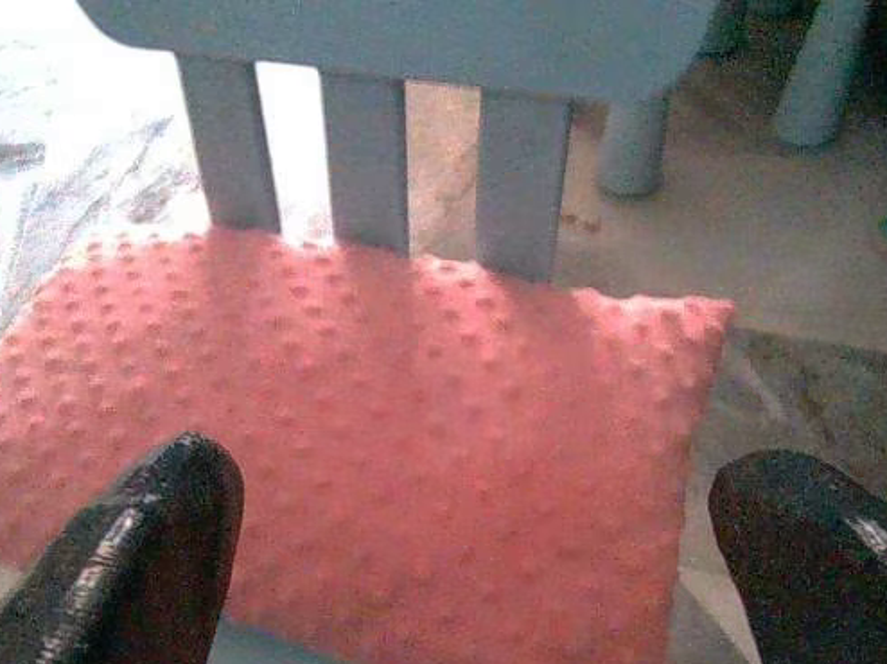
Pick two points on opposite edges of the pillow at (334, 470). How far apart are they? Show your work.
True span ~ 21.4 cm
Endpoints: (281, 632), (404, 259)
Apparent span = sqrt((404 - 281)**2 + (632 - 259)**2) = 393 px
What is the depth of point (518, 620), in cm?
31.6
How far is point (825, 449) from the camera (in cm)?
76.6
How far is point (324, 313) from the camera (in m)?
0.391
